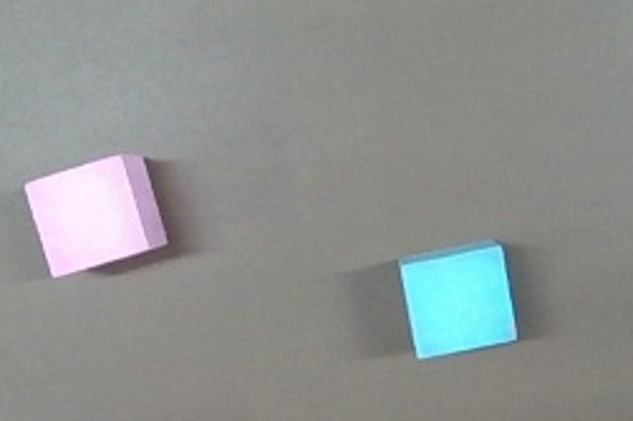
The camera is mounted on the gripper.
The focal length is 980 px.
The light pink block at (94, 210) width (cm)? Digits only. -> 7.2
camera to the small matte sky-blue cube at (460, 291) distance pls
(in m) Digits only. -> 0.591
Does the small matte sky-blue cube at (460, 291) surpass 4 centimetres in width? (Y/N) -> Y.
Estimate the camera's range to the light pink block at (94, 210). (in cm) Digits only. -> 58.9
